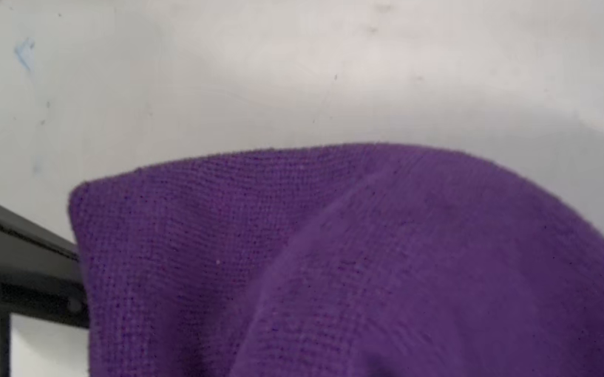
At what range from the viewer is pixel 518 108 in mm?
153

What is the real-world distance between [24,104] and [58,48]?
0.03 m

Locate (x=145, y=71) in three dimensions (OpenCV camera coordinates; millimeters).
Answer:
(-60, -40, 194)

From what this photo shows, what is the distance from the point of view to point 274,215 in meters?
0.11

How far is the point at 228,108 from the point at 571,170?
0.356ft

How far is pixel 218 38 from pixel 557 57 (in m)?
0.11

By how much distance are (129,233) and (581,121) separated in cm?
12.6

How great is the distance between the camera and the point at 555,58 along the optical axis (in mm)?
155

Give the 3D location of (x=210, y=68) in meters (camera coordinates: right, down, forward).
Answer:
(-0.034, -0.039, 0.186)

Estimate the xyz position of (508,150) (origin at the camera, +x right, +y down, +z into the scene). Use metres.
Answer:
(0.059, -0.009, 0.150)

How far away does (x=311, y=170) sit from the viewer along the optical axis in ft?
0.36

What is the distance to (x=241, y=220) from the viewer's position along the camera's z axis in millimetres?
105

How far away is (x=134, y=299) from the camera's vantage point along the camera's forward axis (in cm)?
9.0

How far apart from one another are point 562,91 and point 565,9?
0.02 meters

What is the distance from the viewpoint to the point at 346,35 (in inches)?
6.93

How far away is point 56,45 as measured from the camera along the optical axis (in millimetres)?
211

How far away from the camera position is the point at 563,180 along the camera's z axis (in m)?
0.14
